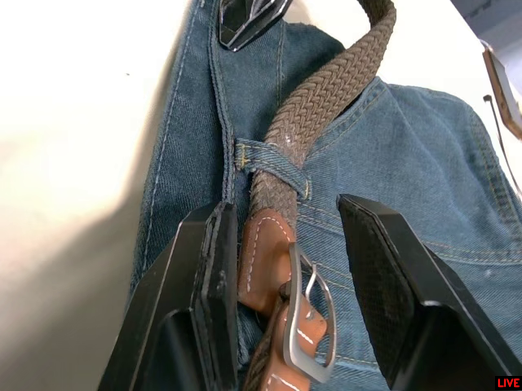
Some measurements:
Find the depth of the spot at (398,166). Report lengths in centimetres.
22 cm
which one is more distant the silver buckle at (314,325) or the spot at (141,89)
the spot at (141,89)
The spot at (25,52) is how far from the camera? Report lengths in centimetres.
11 cm
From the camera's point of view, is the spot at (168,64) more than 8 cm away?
yes
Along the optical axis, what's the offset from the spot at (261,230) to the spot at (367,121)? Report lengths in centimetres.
10 cm
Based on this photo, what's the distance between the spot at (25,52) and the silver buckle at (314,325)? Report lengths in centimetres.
14 cm
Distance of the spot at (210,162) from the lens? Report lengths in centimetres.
13 cm
